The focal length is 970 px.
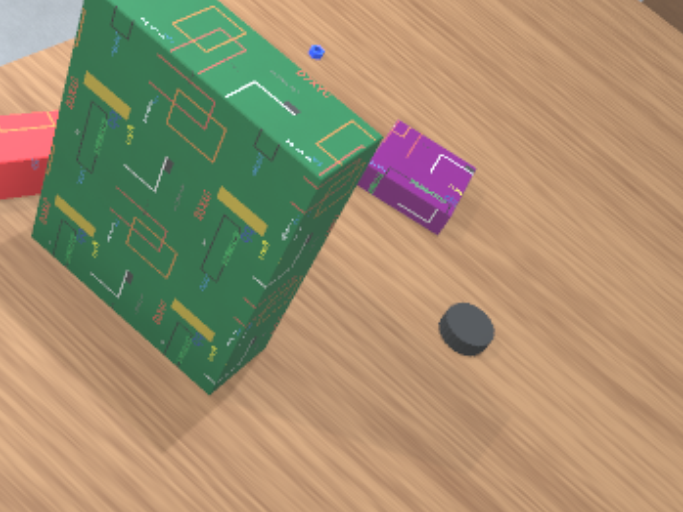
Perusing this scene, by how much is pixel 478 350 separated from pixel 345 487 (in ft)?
0.587

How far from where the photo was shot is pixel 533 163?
97.2 centimetres

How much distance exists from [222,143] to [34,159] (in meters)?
0.203

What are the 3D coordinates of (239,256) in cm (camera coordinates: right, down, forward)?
(-5.9, 0.1, 56.5)

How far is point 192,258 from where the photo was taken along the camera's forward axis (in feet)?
1.933

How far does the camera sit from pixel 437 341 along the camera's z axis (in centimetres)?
76.1

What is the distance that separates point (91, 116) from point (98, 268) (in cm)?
11.4

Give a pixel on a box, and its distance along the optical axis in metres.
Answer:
(417,176), 0.842 metres

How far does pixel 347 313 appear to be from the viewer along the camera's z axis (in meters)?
0.743

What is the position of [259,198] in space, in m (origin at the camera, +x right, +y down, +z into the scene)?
(-0.045, -0.031, 0.533)

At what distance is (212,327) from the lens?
60.9 cm

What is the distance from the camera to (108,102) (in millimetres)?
566

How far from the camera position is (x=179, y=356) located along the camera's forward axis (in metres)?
0.644

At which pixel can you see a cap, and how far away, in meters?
[466,329], 0.761 meters

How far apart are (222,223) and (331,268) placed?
0.718 ft

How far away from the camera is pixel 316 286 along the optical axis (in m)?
0.749
